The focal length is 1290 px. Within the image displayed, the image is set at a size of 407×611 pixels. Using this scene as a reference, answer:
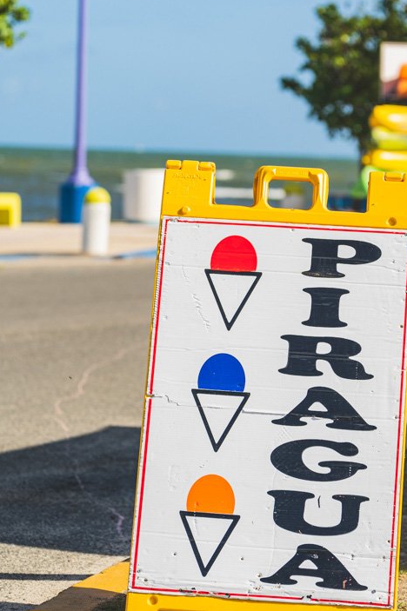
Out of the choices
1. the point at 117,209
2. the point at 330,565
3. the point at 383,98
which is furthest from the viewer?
the point at 117,209

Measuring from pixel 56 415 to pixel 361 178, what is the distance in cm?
1753

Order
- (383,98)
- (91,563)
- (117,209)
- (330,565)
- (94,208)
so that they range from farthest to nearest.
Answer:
(117,209), (383,98), (94,208), (91,563), (330,565)

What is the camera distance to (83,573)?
522cm

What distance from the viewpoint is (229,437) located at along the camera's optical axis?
4329mm

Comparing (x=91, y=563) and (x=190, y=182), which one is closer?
(x=190, y=182)

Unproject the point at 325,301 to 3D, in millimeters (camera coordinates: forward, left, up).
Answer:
(4347, -411, 15)

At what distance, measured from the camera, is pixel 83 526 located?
5955 mm

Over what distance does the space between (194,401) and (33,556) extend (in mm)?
1500

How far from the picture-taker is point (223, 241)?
439cm

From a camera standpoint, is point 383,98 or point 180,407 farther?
point 383,98

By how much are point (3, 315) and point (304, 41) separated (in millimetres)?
24084

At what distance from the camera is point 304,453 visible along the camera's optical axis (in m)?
4.30

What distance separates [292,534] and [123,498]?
92.3 inches

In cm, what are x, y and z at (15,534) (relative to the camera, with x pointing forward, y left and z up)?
(579, 83, -102)

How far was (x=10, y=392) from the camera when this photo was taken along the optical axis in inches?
364

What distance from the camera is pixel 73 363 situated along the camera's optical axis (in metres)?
10.6

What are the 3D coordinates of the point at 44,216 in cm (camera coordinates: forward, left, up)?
(4394, 538, 301)

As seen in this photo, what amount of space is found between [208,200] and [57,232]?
73.1ft

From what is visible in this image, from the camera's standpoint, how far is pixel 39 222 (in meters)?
31.7

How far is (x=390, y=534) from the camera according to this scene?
13.9 ft

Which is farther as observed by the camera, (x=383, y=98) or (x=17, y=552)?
(x=383, y=98)

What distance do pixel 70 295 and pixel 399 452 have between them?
1179 cm
